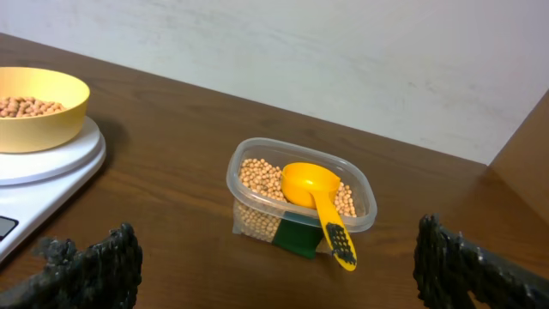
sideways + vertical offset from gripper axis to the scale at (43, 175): Left 0.219 m, then down 0.058 m.
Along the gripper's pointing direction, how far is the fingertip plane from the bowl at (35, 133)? 0.162 m.
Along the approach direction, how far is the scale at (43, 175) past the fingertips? 0.157 m.
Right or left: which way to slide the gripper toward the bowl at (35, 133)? Left.
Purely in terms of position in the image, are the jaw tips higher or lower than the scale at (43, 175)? Lower.
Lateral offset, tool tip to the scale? Left 0.219 m.
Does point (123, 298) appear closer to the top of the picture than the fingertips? No.
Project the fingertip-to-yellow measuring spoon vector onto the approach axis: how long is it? 0.198 m.
